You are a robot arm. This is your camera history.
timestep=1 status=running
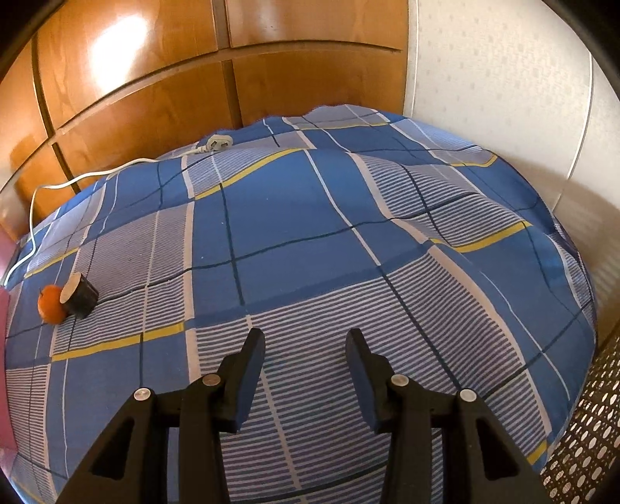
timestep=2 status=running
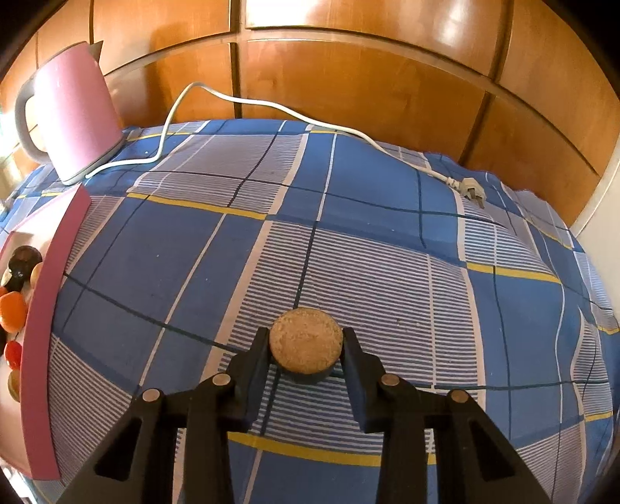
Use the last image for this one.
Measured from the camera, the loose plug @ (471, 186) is 8.5 inches away.
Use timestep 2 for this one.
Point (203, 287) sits 5.8 inches from the camera.
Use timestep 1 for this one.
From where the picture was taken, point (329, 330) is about 5.2 inches away.
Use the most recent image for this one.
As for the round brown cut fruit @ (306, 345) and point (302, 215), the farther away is point (302, 215).
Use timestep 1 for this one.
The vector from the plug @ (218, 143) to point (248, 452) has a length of 13.4 inches.
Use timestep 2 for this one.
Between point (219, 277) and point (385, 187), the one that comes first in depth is point (219, 277).
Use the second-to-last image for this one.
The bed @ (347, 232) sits 7.2 inches from the camera.
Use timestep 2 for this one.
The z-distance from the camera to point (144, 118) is 13.0 inches.
